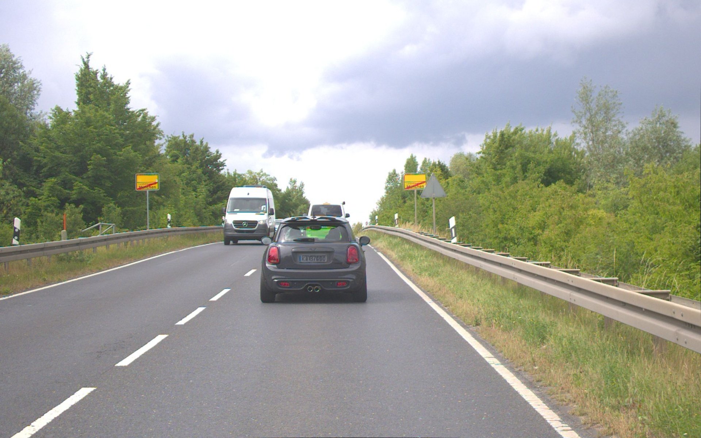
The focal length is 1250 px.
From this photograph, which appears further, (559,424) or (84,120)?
(84,120)

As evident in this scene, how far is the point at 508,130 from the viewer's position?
71934 mm

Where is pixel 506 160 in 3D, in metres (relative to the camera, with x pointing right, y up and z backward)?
(7.52, 2.53, -59.33)

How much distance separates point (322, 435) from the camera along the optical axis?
27.5 ft

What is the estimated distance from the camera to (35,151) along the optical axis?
193ft

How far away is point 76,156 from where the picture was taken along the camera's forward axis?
5621 cm

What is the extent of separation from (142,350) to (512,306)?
217 inches

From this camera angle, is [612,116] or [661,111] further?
[612,116]

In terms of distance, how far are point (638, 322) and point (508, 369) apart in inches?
65.7

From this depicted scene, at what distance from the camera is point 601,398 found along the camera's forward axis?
922 cm

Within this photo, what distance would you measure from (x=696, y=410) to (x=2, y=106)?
53595 mm

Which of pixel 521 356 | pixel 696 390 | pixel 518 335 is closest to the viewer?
pixel 696 390

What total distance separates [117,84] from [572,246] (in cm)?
3645

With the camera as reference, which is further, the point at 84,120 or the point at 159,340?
the point at 84,120

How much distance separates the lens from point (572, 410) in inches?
369

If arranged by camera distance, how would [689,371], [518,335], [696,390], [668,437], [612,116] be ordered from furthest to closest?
[612,116] → [518,335] → [689,371] → [696,390] → [668,437]

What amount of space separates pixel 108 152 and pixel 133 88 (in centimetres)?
407

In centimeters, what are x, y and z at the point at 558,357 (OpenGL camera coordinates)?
(204, -137, -1209)

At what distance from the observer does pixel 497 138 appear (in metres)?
72.2

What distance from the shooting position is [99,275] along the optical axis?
28.7m

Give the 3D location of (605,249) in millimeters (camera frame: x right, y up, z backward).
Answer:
(4641, -636, -22591)

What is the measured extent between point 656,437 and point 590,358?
132 inches

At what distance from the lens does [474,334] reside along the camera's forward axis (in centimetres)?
1504
